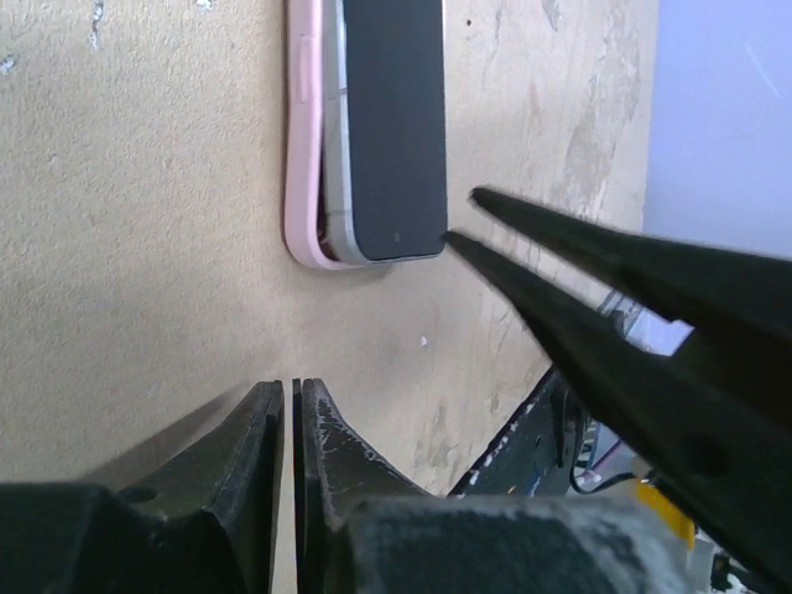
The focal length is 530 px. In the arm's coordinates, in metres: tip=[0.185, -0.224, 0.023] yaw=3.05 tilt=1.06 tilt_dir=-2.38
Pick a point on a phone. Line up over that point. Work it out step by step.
Phone: pixel (385, 36)
Where the gripper would land: (248, 381)
Error right in the image ≈ 0.041 m
Error up in the image ≈ 0.105 m
Image right, in the arm's axes = (cos(yaw), sin(yaw)) = (cos(3.05), sin(3.05)) = (-0.996, 0.091)
Image up, in the arm's axes = (-sin(yaw), cos(yaw)) = (-0.091, -0.996)
Move = error right · image right + error up · image up = 0.041 · (-0.996, 0.091) + 0.105 · (-0.091, -0.996) = (-0.050, -0.101) m
New position = tip + move = (0.185, -0.224) + (-0.050, -0.101) = (0.135, -0.325) m
Length of the move = √((-0.050)² + (-0.101)²) = 0.113 m
Lined up already (within 0.02 m)? 0.113 ≥ 0.02, so no
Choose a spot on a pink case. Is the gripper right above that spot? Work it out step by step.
Pink case: pixel (305, 160)
Where the gripper would land: (248, 381)
Error right in the image ≈ 0.010 m
Error up in the image ≈ 0.064 m
Image right, in the arm's axes = (cos(yaw), sin(yaw)) = (cos(3.05), sin(3.05)) = (-0.996, 0.091)
Image up, in the arm's axes = (-sin(yaw), cos(yaw)) = (-0.091, -0.996)
Move = error right · image right + error up · image up = 0.010 · (-0.996, 0.091) + 0.064 · (-0.091, -0.996) = (-0.016, -0.063) m
New position = tip + move = (0.185, -0.224) + (-0.016, -0.063) = (0.169, -0.287) m
Length of the move = √((-0.016)² + (-0.063)²) = 0.065 m
Lined up (within 0.02 m)? 0.065 ≥ 0.02, so no
